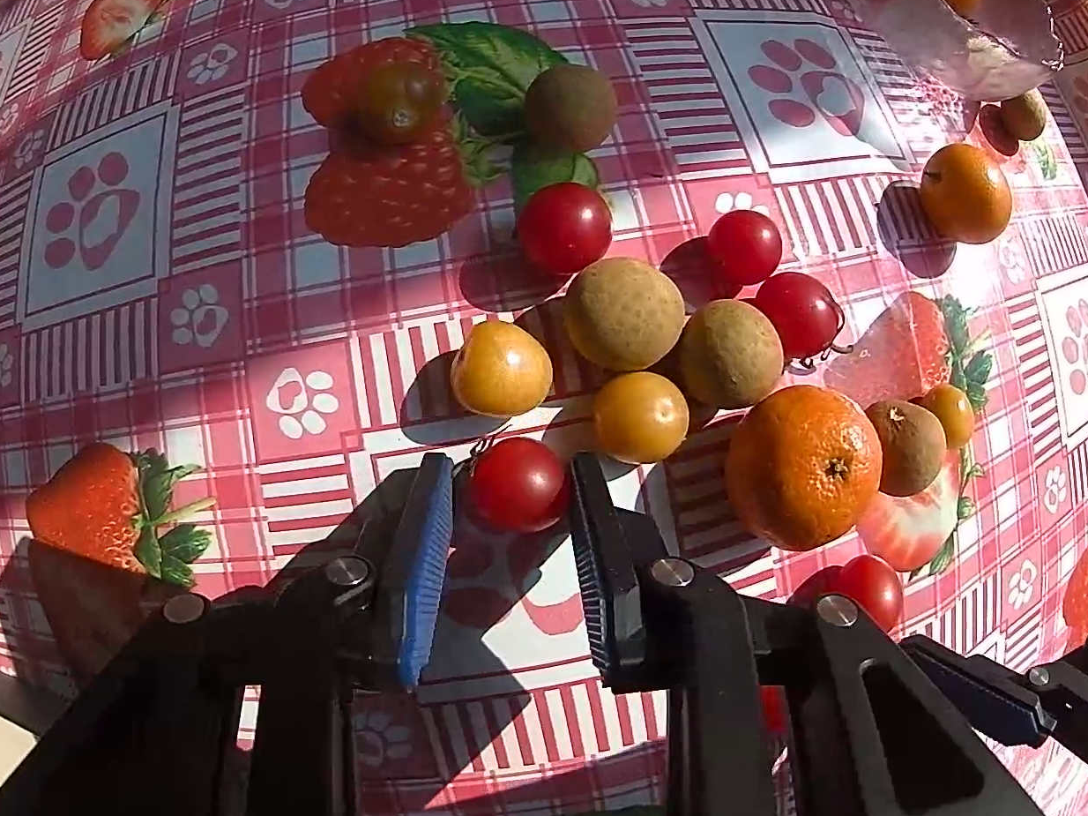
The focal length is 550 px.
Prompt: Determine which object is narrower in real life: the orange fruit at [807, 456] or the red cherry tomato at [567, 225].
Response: red cherry tomato

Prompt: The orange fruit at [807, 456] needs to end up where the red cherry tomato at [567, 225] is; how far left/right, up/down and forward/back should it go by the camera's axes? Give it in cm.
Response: 5.0 left, 5.1 up, 2.2 forward

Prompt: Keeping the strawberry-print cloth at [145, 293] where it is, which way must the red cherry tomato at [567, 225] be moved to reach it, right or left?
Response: left

